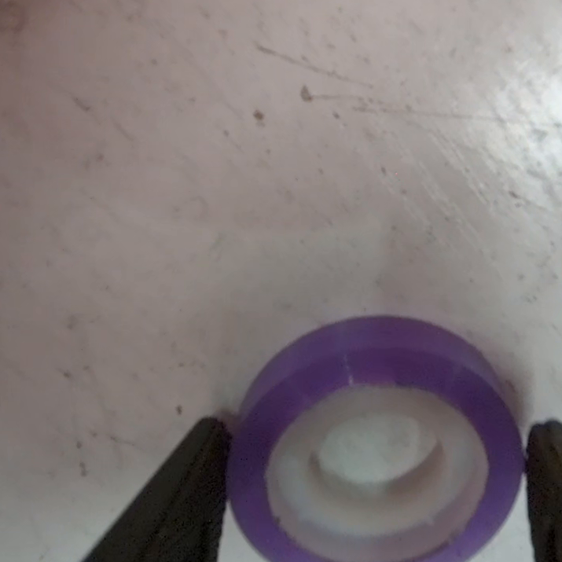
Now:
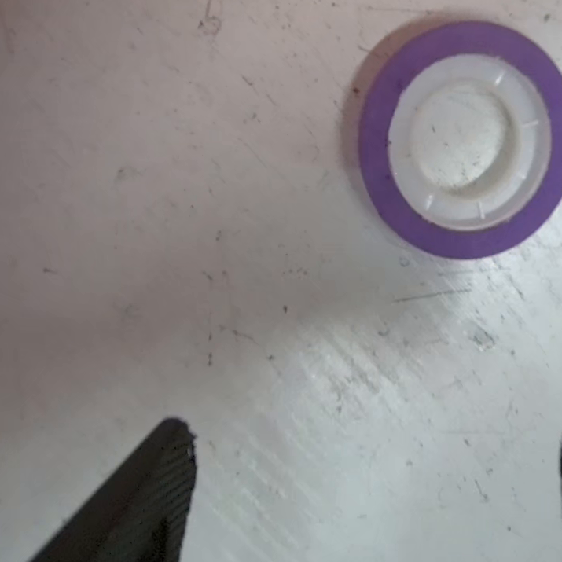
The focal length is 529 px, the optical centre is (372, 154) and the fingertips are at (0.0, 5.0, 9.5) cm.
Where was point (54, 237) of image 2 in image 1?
out of view
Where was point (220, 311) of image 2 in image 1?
[88, 415]
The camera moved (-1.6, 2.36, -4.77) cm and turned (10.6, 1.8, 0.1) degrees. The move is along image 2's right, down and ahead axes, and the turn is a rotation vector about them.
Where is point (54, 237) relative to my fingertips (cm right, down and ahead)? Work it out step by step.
Same point in image 1: out of view, so can't triangulate
Depth by eye ≈ 12.5 cm
Right of the camera = (x - centre x) × depth / focal length = (54 - 372) × 12.5 / 529 = -7.5 cm
Down from the camera = (y - centre y) × depth / focal length = (237 - 154) × 12.5 / 529 = 2.0 cm
From the fingertips = (right, down, depth) - fingertips = (-7.5, 2.0, 12.5) - (0.0, 5.0, 9.5) = (-7.5, -3.0, 3.0) cm
Between the fingers? no
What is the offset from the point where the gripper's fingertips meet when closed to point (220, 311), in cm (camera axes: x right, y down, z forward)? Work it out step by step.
Same point in image 1: (88, 415)
Lens distortion: small
Corrected for the turn = (88, 415) rotated by (-10.6, -1.8, -0.1) degrees = (30, 558)
Shift in y = 558 - 311 = 247 px
Pixels from centre = 558 - 154 = 404 px
Depth = (focal length × move down - pixels from centre × move ahead) / shift = (529 × 2.36 - 404 × (-4.77)) / 247 = (1248.44 - (-1927.08)) / 247 = 3175.52 / 247 = 12.9 cm
Right of the camera ≈ -3.7 cm
Down from the camera ≈ 3.6 cm
From the fingertips = (right, down, depth) - fingertips = (-3.7, 3.6, 12.9) - (0.0, 5.0, 9.5) = (-3.7, -1.4, 3.4) cm
Between the fingers? no
